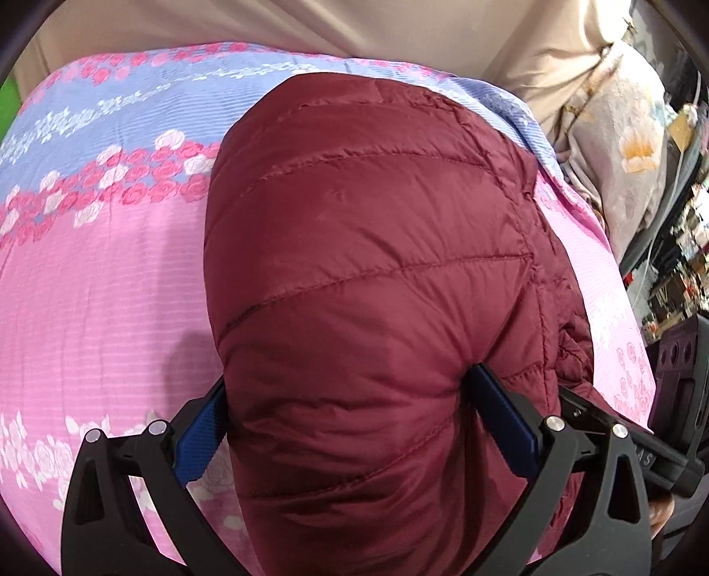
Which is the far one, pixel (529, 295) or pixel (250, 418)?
Pixel (529, 295).

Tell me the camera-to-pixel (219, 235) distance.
About 102 mm from the camera.

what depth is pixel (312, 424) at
Around 75 mm.

